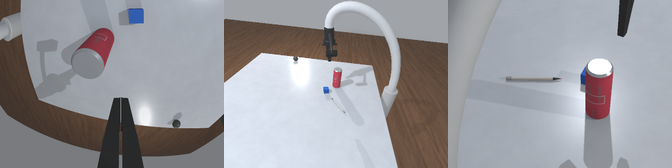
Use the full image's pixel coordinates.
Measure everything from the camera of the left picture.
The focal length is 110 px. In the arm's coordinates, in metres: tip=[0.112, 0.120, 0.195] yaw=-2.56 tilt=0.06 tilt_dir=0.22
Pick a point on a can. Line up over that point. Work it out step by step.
Can: at (93, 54)
Spot straight below the gripper: (125, 45)
Offset right in the image ≈ -0.041 m
Offset up in the image ≈ 0.038 m, after correcting for the viewing angle (in raw pixels, the point is below the landing spot)
Image right, in the arm's axes = (cos(yaw), sin(yaw)) = (cos(-2.56), sin(-2.56)) = (-0.836, -0.549)
Image up, in the arm's axes = (-sin(yaw), cos(yaw)) = (0.549, -0.836)
Move = offset right × image right + offset up × image up = -0.041 × (-0.836, -0.549) + 0.038 × (0.549, -0.836) = (0.055, -0.009) m
Target = tip + move = (0.112, 0.120) + (0.055, -0.009) = (0.167, 0.111) m
Distance to move = √(0.055² + (-0.009)²) = 0.056 m
Already lined up (within 0.02 m)? 0.056 ≥ 0.02, so no
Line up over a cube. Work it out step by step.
Cube: at (136, 16)
Spot straight below the gripper: (125, 45)
Offset right in the image ≈ 0.020 m
Offset up in the image ≈ 0.078 m
Image right, in the arm's axes = (cos(yaw), sin(yaw)) = (cos(-2.56), sin(-2.56)) = (-0.836, -0.549)
Image up, in the arm's axes = (-sin(yaw), cos(yaw)) = (0.549, -0.836)
Move = offset right × image right + offset up × image up = 0.020 × (-0.836, -0.549) + 0.078 × (0.549, -0.836) = (0.026, -0.076) m
Target = tip + move = (0.112, 0.120) + (0.026, -0.076) = (0.138, 0.044) m
Distance to move = √(0.026² + (-0.076)²) = 0.080 m
Already lined up (within 0.02 m)? 0.080 ≥ 0.02, so no
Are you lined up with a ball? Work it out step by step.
Ball: at (176, 124)
Spot straight below the gripper: (125, 45)
Offset right in the image ≈ 0.235 m
Offset up in the image ≈ -0.325 m
Image right, in the arm's axes = (cos(yaw), sin(yaw)) = (cos(-2.56), sin(-2.56)) = (-0.836, -0.549)
Image up, in the arm's axes = (-sin(yaw), cos(yaw)) = (0.549, -0.836)
Move = offset right × image right + offset up × image up = 0.235 × (-0.836, -0.549) + (-0.325) × (0.549, -0.836) = (-0.375, 0.143) m
Target = tip + move = (0.112, 0.120) + (-0.375, 0.143) = (-0.263, 0.263) m
Distance to move = √((-0.375)² + 0.143²) = 0.401 m
Lined up (within 0.02 m)? 0.401 ≥ 0.02, so no
